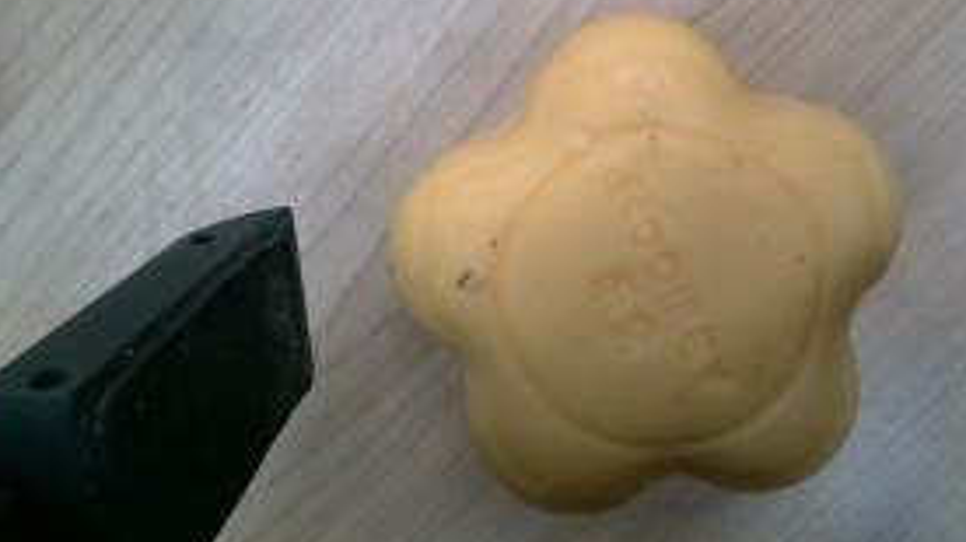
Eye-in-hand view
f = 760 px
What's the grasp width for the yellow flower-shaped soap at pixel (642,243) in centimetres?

6.1

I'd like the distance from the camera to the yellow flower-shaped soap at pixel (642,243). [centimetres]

8.7

